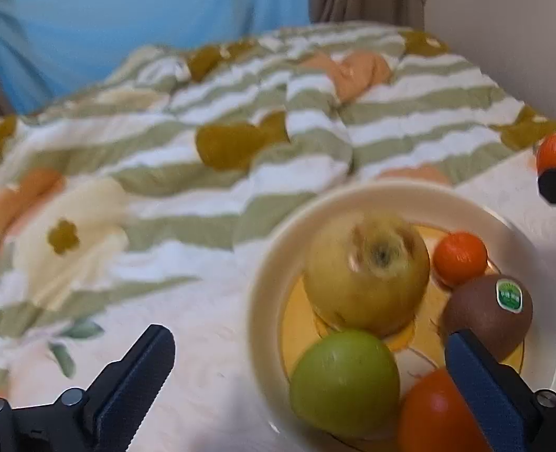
The depth at pixel (x=238, y=53) is 85.9cm.
The z-distance from the camera to the larger orange @ (x=439, y=429) is 10.6cm.
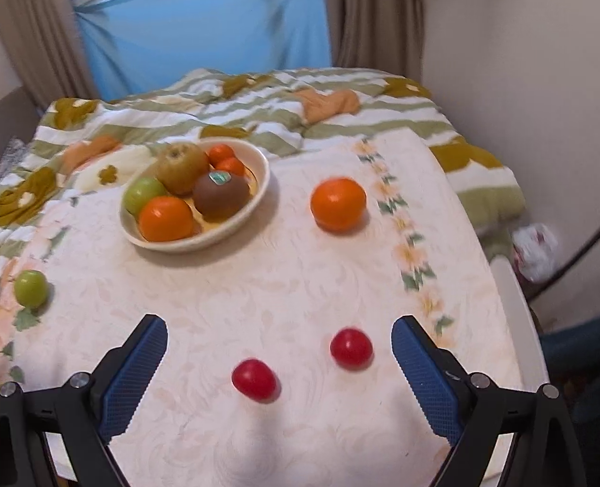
The depth at the orange @ (x=338, y=205) is 28.4cm.
The z-distance from the camera to the cream bowl @ (x=257, y=167) is 35.6cm.
